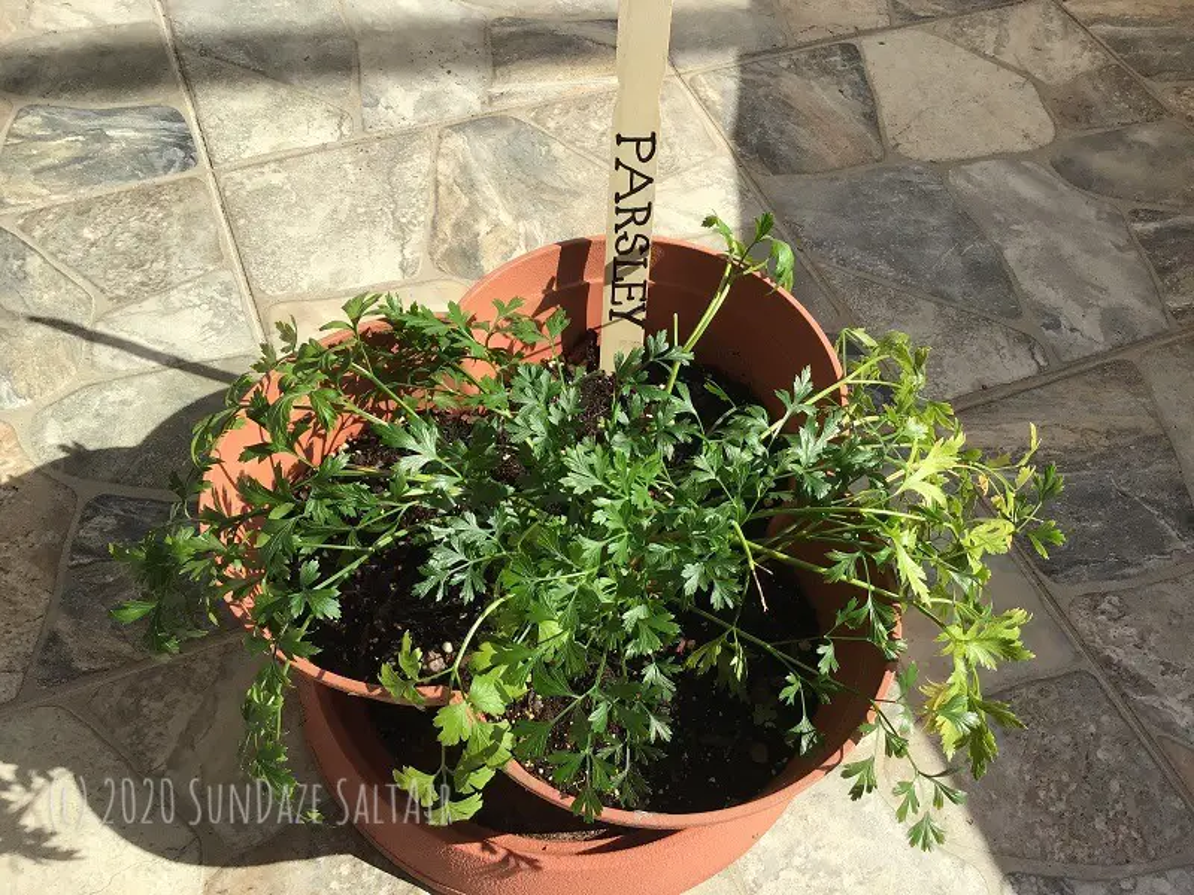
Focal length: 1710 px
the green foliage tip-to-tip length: 0.397 metres
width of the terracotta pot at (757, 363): 0.276 metres
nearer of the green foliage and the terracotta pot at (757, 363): The green foliage
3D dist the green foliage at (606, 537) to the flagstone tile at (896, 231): 0.496 metres
